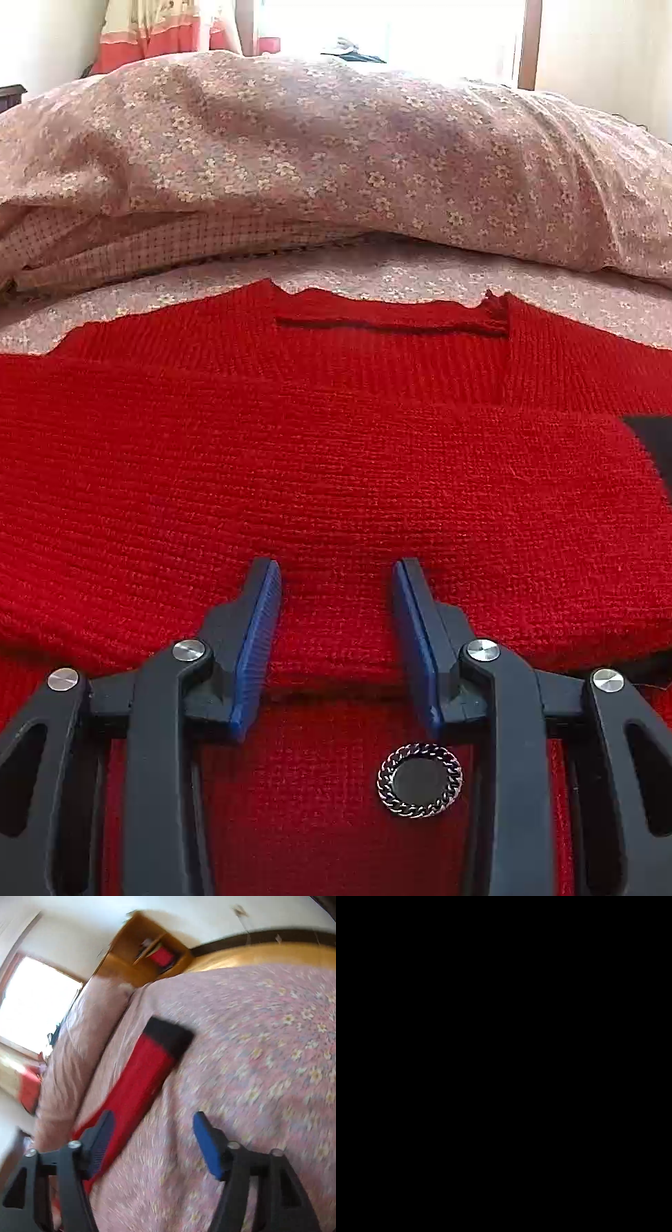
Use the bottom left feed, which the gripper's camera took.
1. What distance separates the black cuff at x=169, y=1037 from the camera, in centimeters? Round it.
approximately 19 cm
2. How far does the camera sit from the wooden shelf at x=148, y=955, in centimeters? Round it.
approximately 139 cm
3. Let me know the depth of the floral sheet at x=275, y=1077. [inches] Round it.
approximately 4 in
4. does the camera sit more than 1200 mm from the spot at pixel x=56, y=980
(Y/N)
Y
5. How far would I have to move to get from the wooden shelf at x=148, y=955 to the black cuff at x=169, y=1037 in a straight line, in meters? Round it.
approximately 1.65 m
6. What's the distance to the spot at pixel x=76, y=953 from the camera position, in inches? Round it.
approximately 66 in
